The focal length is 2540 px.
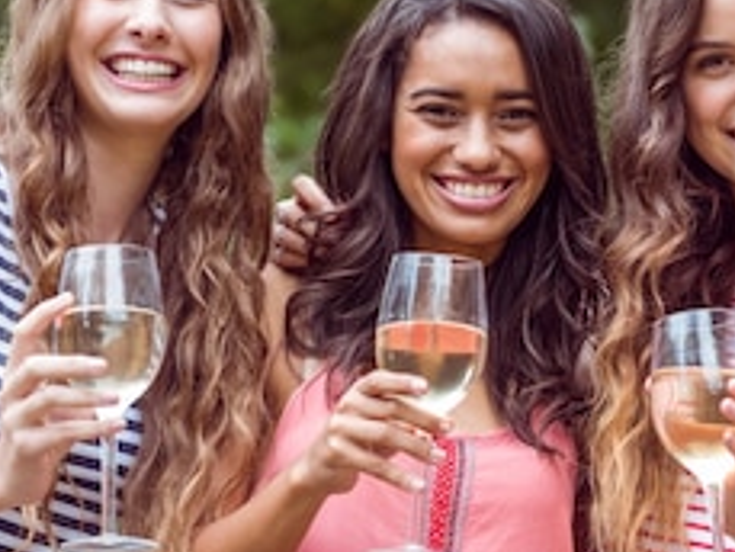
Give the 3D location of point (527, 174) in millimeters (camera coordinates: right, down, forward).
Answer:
(271, -171, 4294)

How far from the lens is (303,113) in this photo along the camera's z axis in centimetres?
1005

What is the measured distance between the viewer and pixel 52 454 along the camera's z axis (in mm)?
3521

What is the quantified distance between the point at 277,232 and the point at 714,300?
787 millimetres

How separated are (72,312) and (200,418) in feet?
1.91

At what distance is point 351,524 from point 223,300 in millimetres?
438

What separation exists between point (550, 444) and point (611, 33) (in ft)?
14.9

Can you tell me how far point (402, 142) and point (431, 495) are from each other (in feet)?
2.10

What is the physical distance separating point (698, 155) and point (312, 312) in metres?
0.71

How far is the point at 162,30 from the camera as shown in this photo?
4164 millimetres

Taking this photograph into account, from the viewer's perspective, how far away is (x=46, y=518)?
155 inches

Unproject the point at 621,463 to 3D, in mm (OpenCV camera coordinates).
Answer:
(408, 302, 4069)

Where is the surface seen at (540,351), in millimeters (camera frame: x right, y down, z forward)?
(297, 129, 4344)

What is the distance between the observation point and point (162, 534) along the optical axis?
399cm

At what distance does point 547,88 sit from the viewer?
431 cm

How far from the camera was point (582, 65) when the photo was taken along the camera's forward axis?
4378 millimetres

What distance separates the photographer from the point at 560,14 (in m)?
4.37

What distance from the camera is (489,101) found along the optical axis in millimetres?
4290
